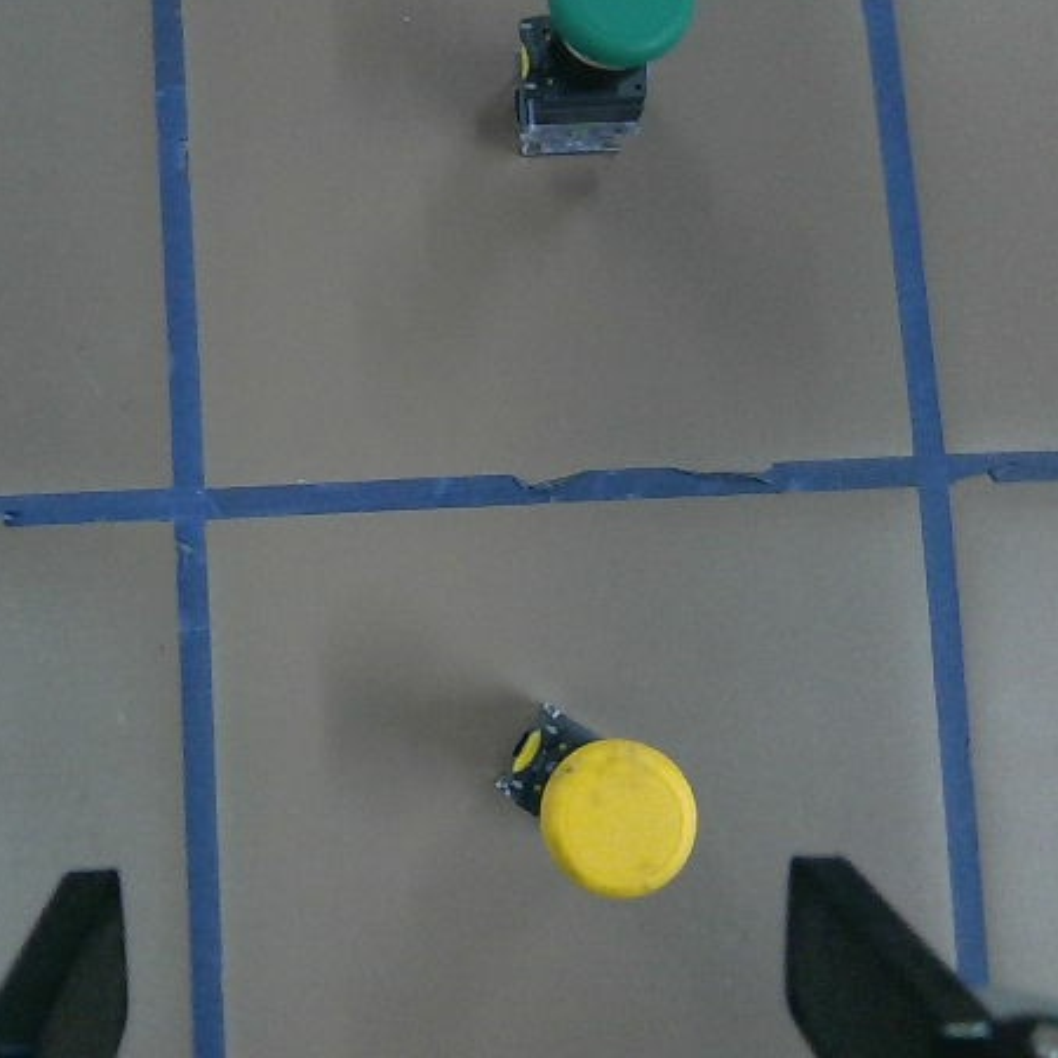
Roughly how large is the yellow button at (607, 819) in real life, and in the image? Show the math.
Actual size ≈ 3.6 cm
Endpoints: (541, 819), (697, 819)
Apparent size = 697 − 541 = 156 px
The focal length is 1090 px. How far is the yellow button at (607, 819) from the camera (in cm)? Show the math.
Depth = focal length × actual size ÷ apparent size = 1090 × 3.6 ÷ 156 = 25.2 cm
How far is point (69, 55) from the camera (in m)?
0.358
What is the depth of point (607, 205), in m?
0.355
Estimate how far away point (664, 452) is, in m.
0.350
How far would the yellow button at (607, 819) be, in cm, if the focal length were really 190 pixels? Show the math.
Depth = focal length × actual size ÷ apparent size = 190 × 3.6 ÷ 156 = 4.4 cm
